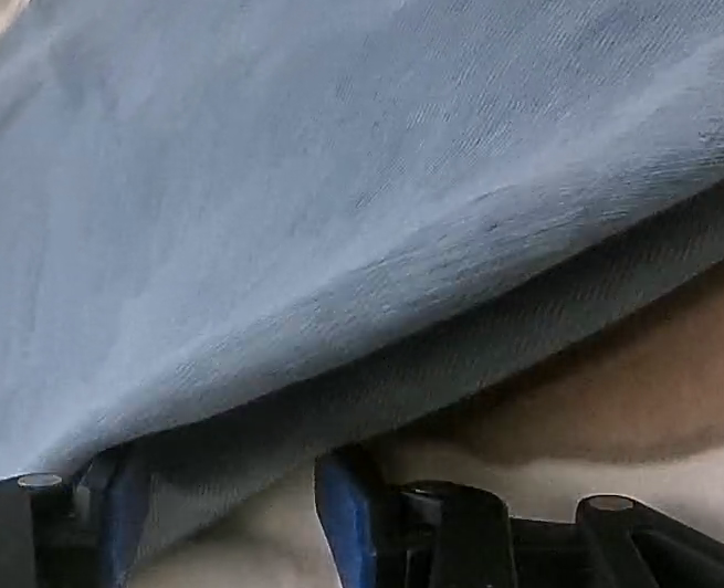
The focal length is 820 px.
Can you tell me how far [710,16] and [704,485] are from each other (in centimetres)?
6.9

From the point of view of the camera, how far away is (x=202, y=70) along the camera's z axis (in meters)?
0.23

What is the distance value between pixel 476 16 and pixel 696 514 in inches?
4.07

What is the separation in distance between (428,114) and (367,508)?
8.6 centimetres

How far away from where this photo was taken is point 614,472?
0.12 metres

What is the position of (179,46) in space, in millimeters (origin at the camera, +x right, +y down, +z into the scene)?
(-56, -77, 244)

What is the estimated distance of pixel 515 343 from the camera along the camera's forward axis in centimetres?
11.7

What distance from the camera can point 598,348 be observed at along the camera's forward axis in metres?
0.12

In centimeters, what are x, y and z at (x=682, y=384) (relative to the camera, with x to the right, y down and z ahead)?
(4.9, 1.4, 11.8)

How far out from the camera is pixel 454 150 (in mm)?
152

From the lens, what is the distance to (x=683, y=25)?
118 mm

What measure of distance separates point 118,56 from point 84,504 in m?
0.21

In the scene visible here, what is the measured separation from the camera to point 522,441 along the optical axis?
0.426 ft

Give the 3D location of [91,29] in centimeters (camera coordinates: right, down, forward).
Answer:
(-10.1, -10.1, 28.9)

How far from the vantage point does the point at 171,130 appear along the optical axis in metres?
0.22

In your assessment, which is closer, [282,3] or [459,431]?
[459,431]

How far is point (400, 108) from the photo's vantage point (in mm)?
168

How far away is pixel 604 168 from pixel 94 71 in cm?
23.4

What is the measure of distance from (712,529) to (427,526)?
4.4 cm
